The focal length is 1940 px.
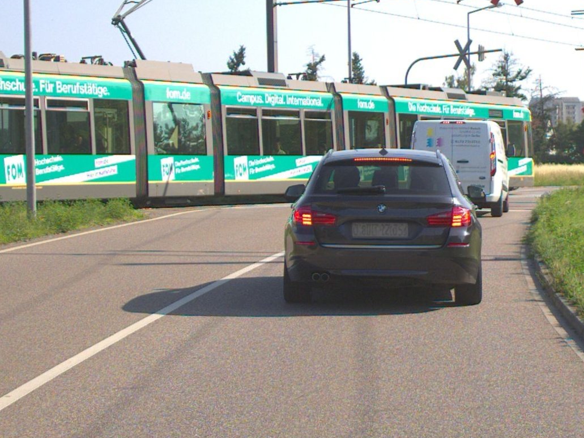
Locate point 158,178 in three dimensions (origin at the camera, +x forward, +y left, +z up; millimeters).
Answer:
(45165, 3087, 933)

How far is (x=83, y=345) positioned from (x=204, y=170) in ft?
107

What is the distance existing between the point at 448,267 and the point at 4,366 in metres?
5.22

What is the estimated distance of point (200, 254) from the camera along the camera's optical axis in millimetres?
25444

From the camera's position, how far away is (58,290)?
64.3 feet

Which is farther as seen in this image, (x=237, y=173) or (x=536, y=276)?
(x=237, y=173)

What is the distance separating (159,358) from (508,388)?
2776 millimetres

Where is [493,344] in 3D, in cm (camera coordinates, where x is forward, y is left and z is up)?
(1477, -153, -95)

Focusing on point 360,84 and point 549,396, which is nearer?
point 549,396

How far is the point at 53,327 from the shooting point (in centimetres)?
1601

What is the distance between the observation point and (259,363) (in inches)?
528

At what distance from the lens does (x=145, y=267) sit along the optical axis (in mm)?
23234

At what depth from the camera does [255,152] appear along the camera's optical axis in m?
48.9

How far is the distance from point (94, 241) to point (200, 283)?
7570 millimetres

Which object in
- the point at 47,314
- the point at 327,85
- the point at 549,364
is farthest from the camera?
the point at 327,85

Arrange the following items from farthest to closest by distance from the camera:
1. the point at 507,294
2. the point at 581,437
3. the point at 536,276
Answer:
the point at 536,276, the point at 507,294, the point at 581,437

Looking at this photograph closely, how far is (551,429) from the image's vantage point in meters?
10.4

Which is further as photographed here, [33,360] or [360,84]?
[360,84]

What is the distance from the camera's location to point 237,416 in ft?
35.7

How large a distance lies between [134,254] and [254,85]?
24.0 meters

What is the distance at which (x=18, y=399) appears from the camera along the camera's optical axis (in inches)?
454

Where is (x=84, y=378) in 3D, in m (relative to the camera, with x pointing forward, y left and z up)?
(12.69, 1.35, -1.03)

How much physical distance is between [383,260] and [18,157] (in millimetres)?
24352
